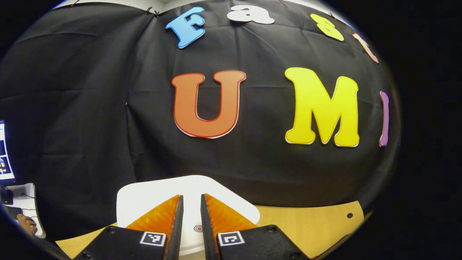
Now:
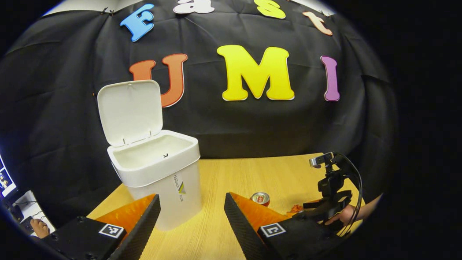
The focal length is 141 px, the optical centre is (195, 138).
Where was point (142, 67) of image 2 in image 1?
[188, 81]
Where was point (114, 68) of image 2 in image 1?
[154, 77]
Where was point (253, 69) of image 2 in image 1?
[325, 104]
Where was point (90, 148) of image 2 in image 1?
[110, 162]
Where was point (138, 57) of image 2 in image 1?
[184, 68]
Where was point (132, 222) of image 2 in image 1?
on the gripper
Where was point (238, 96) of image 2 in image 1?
[303, 138]
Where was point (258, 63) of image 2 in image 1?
[330, 96]
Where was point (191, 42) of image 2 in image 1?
[251, 58]
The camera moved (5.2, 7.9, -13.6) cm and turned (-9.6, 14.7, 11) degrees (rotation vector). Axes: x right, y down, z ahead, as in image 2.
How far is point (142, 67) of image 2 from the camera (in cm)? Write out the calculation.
In image 1: (188, 81)
Lens distortion: too large to triangulate
Depth by eye ≈ 59.1 cm
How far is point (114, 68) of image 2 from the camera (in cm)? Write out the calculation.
In image 1: (154, 77)
Lens distortion: too large to triangulate
Depth by eye ≈ 59.2 cm
